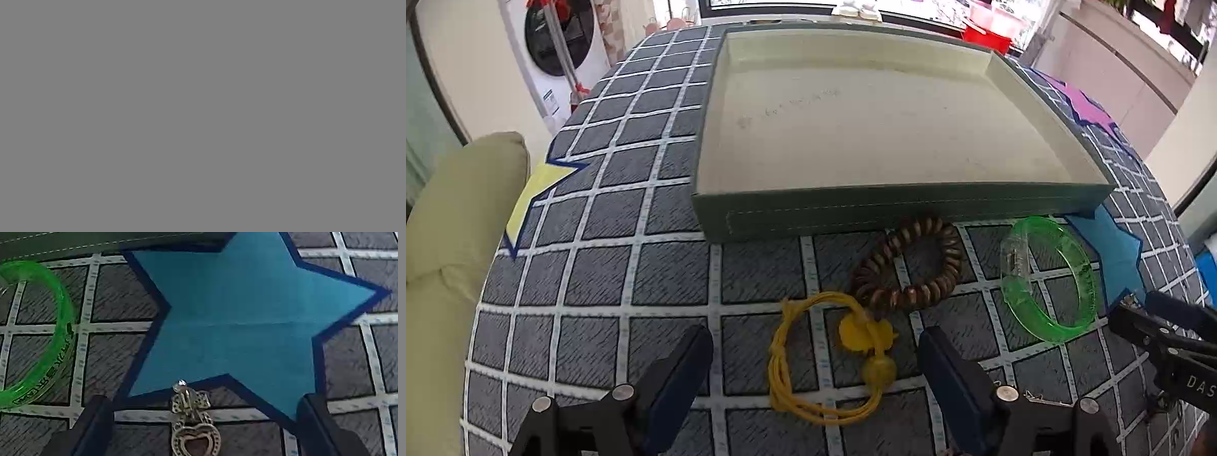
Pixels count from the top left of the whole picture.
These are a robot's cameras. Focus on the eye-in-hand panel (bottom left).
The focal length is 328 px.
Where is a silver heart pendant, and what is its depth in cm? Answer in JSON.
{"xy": [196, 438], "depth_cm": 11.7}
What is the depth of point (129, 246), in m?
0.16
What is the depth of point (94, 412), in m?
0.10
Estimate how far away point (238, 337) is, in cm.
13.9
